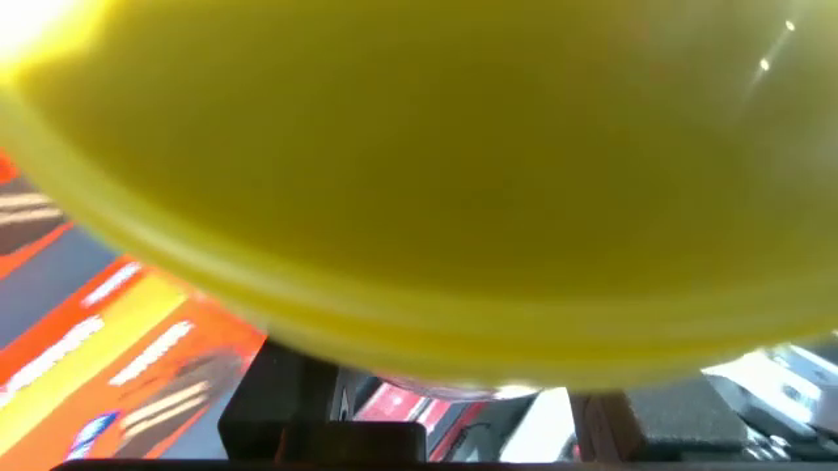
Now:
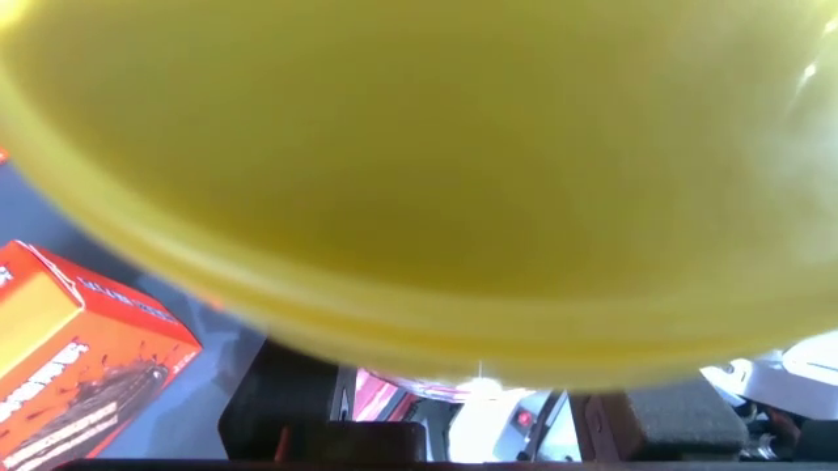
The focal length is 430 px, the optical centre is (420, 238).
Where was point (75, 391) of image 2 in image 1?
[177, 365]
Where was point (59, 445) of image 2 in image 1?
[160, 413]
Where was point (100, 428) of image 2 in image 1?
[189, 404]
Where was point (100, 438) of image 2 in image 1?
[188, 415]
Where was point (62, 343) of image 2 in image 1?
[174, 321]
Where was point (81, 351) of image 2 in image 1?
[186, 330]
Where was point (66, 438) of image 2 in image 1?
[165, 408]
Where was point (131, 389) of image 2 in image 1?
[216, 372]
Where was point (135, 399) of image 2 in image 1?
[217, 383]
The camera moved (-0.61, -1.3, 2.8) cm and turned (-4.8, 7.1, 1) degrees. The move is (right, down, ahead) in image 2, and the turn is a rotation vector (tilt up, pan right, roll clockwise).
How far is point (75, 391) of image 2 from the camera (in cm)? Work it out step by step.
In image 1: (177, 365)
Lens distortion: small
With the camera's turn undone = (177, 365) rotated by (4.8, -7.1, -1) degrees = (110, 340)
Parallax in y = 340 - 391 = -51 px
Pixels from centre = 340 - 238 = 102 px
Depth = (focal length * move down - pixels from centre * move ahead) / parallax = (430 * (-1.3) - 102 * 2.8) / (-51) = (-559 - 285.6) / (-51) = -844.6 / (-51) = 16.6 cm
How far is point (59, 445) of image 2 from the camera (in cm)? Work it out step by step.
In image 1: (160, 413)
Lens distortion: small
With the camera's turn undone = (160, 413) rotated by (4.8, -7.1, -1) degrees = (94, 391)
Parallax in y = 391 - 445 = -54 px
Pixels from centre = 391 - 238 = 153 px
Depth = (focal length * move down - pixels from centre * move ahead) / parallax = (430 * (-1.3) - 153 * 2.8) / (-54) = (-559 - 428.4) / (-54) = -987.4 / (-54) = 18.3 cm
